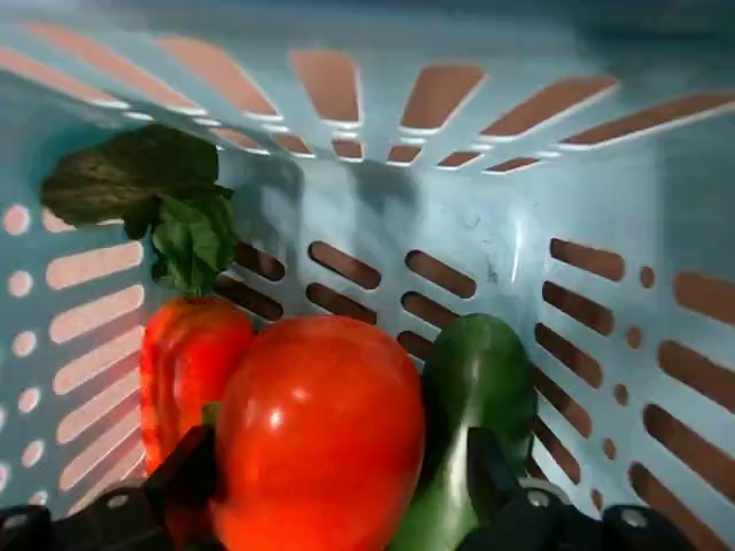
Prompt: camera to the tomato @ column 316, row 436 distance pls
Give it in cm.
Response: 12.6 centimetres

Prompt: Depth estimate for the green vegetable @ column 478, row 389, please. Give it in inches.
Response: 6.4 inches

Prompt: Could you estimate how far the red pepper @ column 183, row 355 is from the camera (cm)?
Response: 15.3 centimetres

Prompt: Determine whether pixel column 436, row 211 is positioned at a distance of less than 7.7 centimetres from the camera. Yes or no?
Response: no

